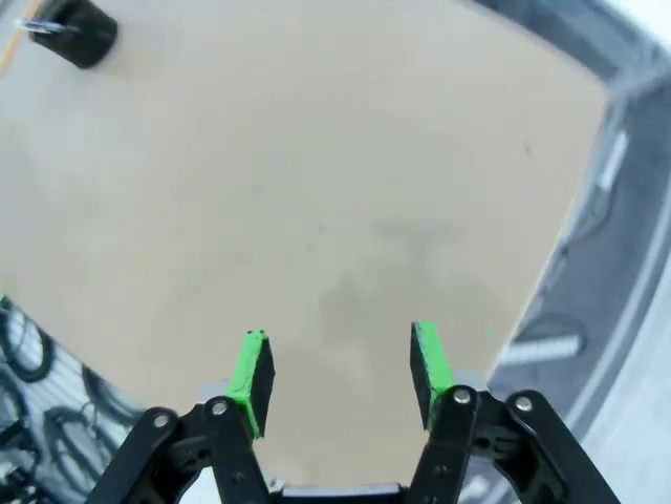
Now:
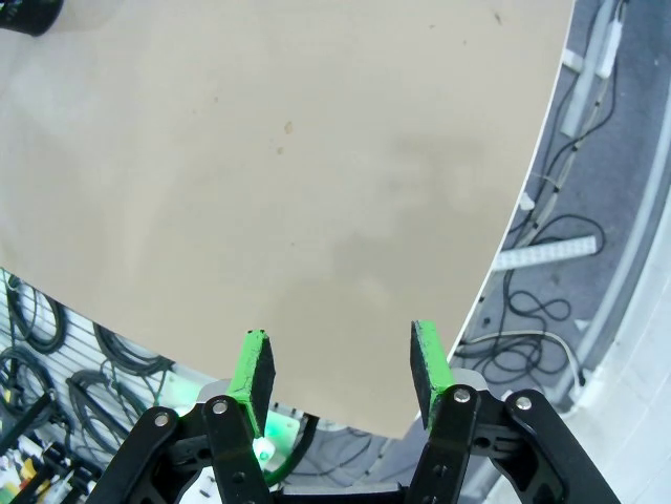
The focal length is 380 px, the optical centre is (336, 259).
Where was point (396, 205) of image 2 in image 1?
[411, 315]
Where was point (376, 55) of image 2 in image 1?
[414, 171]
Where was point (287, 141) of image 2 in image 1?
[319, 240]
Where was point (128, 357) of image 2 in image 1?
[113, 406]
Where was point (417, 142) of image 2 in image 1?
[439, 259]
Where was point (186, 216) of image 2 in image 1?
[207, 292]
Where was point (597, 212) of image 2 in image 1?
[581, 316]
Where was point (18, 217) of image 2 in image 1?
[30, 248]
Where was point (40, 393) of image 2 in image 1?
[14, 418]
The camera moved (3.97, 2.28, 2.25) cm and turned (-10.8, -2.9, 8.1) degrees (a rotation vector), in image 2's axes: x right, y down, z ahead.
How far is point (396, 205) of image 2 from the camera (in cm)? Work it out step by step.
Same point in image 1: (411, 315)
Lens distortion: small
With the camera's turn undone = (411, 315) rotated by (10.8, 2.9, -8.1) degrees = (433, 231)
Disparity in x = 433 - 396 = 37 px
Pixels from centre = 433 - 336 = 97 px
Depth = (focal length · move right - pixels from centre · move ahead) / disparity = (380 · 3.97 - 97 · 2.25) / 37 = (1508.6 - 218.25) / 37 = 1290.35 / 37 = 34.9 cm
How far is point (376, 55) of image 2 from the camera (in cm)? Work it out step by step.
Same point in image 1: (414, 171)
Lens distortion: too large to triangulate
Estimated depth ≈ 30.9 cm
